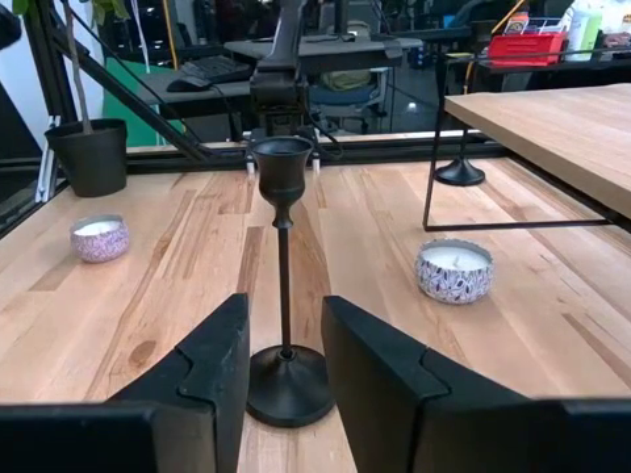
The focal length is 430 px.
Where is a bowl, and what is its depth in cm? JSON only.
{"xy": [100, 237], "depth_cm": 45.8}
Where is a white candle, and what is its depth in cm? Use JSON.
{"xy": [459, 258], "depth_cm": 37.0}
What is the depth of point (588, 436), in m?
0.036
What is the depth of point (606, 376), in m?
0.280
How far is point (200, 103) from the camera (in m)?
1.100
